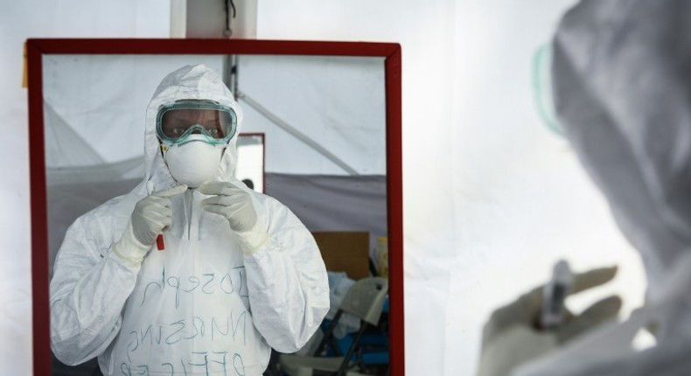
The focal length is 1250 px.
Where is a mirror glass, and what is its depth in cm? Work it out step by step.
Location: (276, 141)
Endpoints: (45, 125), (384, 154)
Size in the image = sqrt((384 - 45)**2 + (154 - 125)**2) = 340 px
Real size ~ 50.0 cm
Distance from the camera = focal length * real size / size in the image = 1250 * 50.0 / 340 = 183.8 cm
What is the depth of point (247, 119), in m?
1.82
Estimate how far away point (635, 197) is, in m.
1.18
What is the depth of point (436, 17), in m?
1.91
